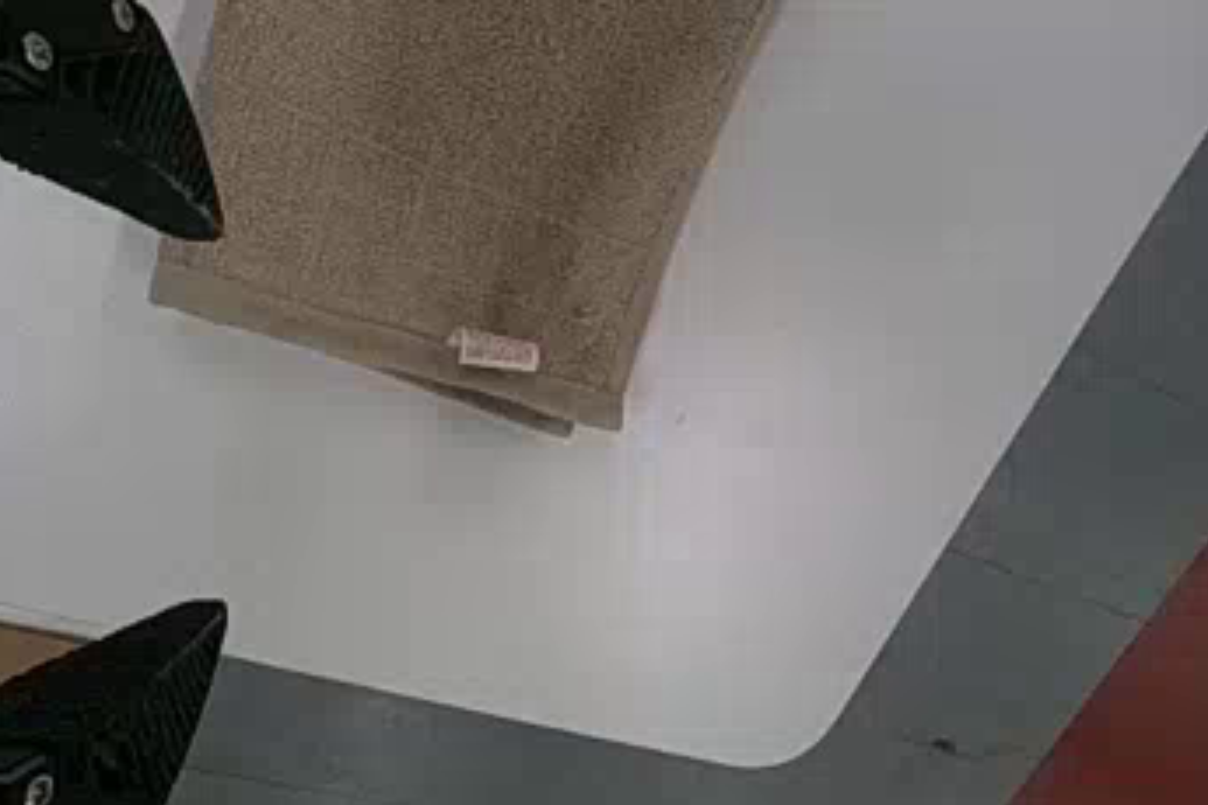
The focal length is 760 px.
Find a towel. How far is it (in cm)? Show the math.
Location: (463, 141)
Opposite edges: (208, 68), (681, 223)
Span in pixels = √((681 - 208)² + (223 - 68)²) = 498 px
Real span ≈ 16.4 cm
Depth = focal length · real span / span in pixels = 760 · 16.4 / 498 = 25.0 cm
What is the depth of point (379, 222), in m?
0.26
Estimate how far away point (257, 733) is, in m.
1.30
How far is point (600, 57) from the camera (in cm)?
25.1
